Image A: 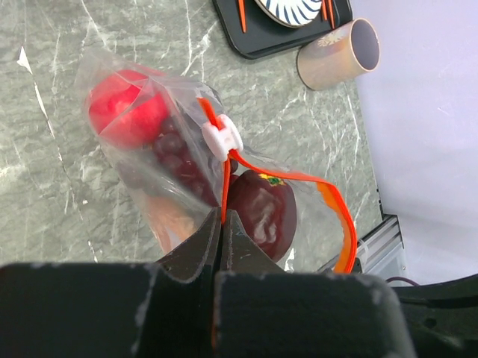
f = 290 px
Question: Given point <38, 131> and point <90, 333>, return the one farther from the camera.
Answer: Point <38, 131>.

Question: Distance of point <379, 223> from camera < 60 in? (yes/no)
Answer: Yes.

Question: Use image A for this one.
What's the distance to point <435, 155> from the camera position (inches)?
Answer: About 24.2 in.

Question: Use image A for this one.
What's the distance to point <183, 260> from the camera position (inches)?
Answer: About 3.2 in.

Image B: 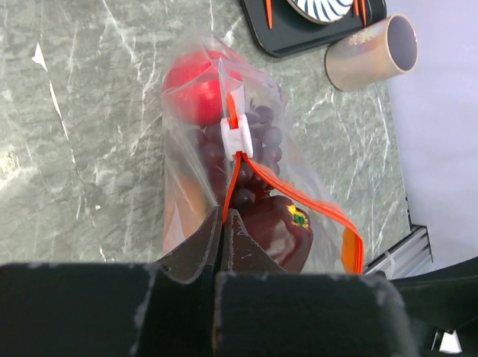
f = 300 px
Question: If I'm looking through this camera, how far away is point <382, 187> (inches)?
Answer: About 23.8 in.

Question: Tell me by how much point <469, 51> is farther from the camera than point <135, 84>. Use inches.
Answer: About 7.2 in.

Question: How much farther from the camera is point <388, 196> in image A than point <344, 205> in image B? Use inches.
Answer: 7.3 in.

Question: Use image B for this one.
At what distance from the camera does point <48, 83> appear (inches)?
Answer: About 11.8 in.

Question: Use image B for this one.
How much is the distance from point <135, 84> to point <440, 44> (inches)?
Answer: About 22.2 in.

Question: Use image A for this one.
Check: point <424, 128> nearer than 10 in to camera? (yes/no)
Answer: No.

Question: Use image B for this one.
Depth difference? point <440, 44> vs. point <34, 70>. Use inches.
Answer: About 10.5 in.

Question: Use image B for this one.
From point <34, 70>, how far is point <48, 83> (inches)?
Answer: About 0.6 in.

